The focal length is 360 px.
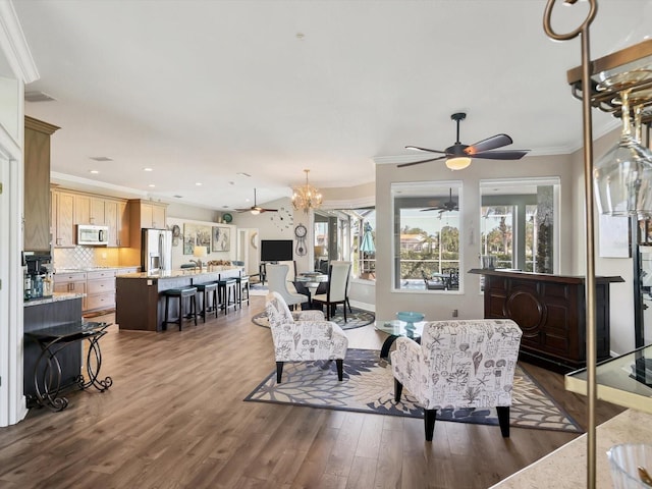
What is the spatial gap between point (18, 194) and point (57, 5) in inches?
54.4

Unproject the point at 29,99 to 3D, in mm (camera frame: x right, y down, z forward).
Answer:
(-2962, -1448, 3592)

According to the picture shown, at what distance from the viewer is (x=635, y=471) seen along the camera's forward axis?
0.66m

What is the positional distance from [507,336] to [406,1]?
86.5 inches

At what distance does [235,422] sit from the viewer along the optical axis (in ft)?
9.03

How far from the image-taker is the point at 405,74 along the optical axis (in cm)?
309

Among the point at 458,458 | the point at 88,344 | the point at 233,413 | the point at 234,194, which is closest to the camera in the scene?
the point at 458,458

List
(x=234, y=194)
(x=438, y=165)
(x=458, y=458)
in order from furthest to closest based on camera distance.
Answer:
1. (x=234, y=194)
2. (x=438, y=165)
3. (x=458, y=458)

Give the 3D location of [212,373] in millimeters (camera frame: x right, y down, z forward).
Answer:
(-1201, 1363, 3809)

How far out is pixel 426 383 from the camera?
243 centimetres

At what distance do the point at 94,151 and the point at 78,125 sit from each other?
3.84ft

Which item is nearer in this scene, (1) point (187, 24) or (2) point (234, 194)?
(1) point (187, 24)

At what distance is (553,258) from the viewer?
548cm

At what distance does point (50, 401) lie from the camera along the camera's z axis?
2924mm

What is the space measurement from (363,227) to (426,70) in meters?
5.54

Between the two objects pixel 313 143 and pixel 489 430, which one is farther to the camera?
pixel 313 143

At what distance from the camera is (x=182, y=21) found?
7.89ft

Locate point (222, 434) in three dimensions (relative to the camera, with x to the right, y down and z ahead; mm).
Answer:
(-741, 1361, 2580)

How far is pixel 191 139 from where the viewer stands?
4.89m

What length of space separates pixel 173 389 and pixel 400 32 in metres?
3.55

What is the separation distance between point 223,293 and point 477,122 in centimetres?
561

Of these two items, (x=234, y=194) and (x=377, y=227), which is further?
(x=234, y=194)

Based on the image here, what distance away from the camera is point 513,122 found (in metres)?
4.25
